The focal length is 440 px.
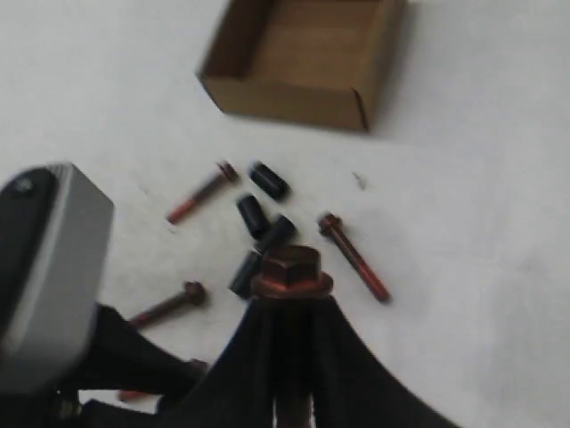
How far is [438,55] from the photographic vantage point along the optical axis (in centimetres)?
39.0

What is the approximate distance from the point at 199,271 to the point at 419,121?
0.219 meters

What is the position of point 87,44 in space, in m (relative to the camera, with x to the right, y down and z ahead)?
(-0.249, -0.192, 0.549)

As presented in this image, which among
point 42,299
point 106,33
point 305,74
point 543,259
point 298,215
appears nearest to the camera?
point 42,299

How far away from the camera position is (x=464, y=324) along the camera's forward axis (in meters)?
0.285

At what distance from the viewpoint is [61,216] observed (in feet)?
0.497

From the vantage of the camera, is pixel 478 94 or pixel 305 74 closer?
pixel 478 94

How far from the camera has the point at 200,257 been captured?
0.363m

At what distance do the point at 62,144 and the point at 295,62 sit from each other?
10.39 inches

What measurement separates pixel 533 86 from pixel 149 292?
13.79 inches

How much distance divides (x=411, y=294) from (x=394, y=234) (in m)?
0.046

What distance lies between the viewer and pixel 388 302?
11.99 inches

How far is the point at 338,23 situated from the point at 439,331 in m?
0.308

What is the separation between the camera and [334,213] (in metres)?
0.348

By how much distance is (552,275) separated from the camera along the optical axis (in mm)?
284

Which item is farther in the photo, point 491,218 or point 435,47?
point 435,47

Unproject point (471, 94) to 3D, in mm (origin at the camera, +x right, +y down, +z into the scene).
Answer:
(150, -85, 362)

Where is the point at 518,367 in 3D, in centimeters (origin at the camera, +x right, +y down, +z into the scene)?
(13.8, 10.2, 26.5)

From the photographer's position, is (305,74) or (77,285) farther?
(305,74)

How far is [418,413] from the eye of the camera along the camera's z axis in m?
0.065

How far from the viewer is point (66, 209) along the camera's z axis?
0.504 ft

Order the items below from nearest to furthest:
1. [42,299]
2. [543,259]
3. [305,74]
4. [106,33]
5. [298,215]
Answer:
[42,299] < [543,259] < [298,215] < [305,74] < [106,33]

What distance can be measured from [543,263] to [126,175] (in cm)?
36.0
